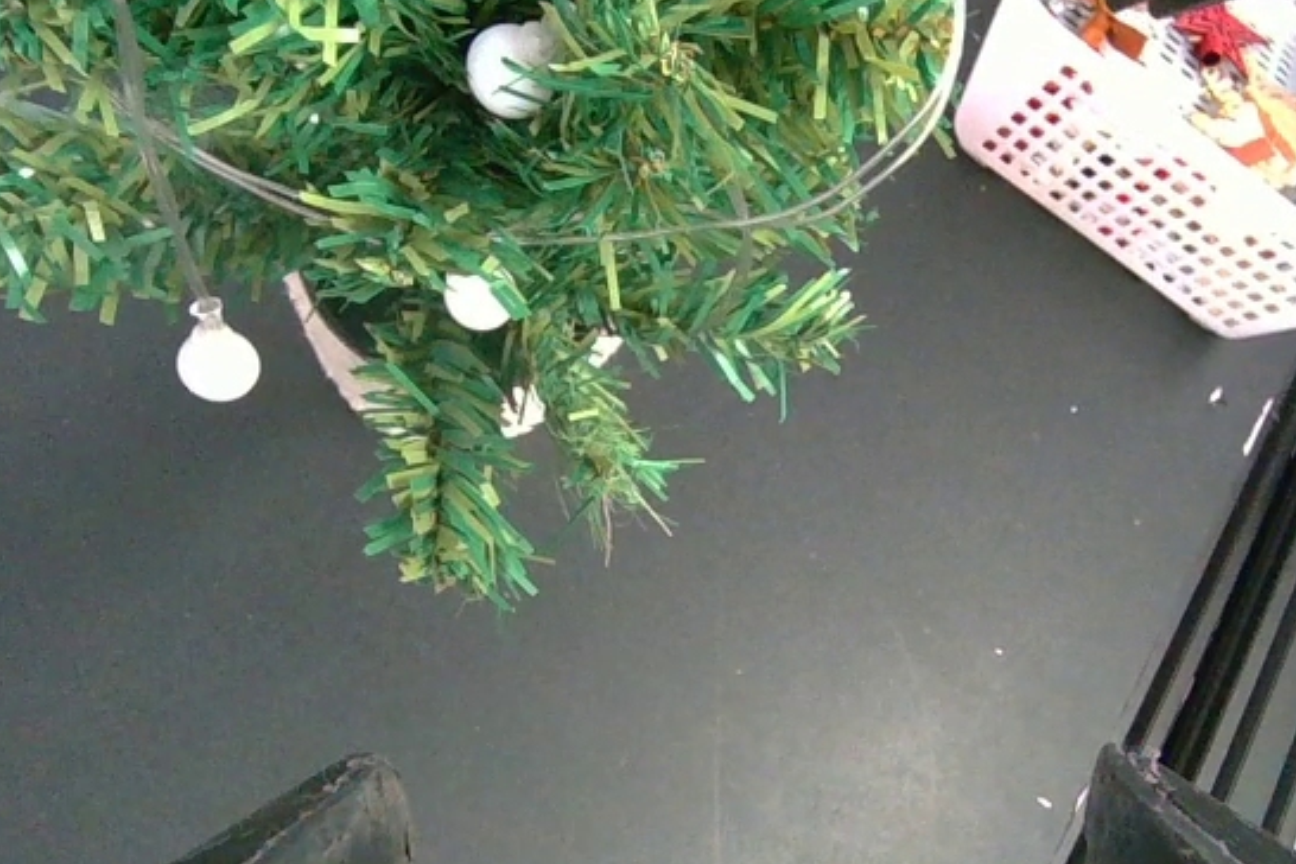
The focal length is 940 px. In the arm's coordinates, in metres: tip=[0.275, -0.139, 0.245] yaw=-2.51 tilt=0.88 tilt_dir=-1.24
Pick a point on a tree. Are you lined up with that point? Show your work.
Tree: at (741, 51)
Going straight down, the gripper lands at: (511, 836)
Gap right in the picture: about 0.003 m
Gap up in the picture: about 0.123 m
Picture right, in the arm's axes = (cos(yaw), sin(yaw)) = (cos(-2.51), sin(-2.51)) = (-0.807, -0.590)
Picture up, in the arm's axes = (-sin(yaw), cos(yaw)) = (0.590, -0.807)
Move = gap right * picture right + gap up * picture up = 0.003 * (-0.807, -0.590) + 0.123 * (0.590, -0.807) = (0.070, -0.101) m
Goal = tip + move = (0.275, -0.139) + (0.070, -0.101) = (0.345, -0.240) m
Distance to move = sqrt(0.070^2 + (-0.101)^2) = 0.123 m
Lined up (within 0.02 m)? 0.123 >= 0.02, so no
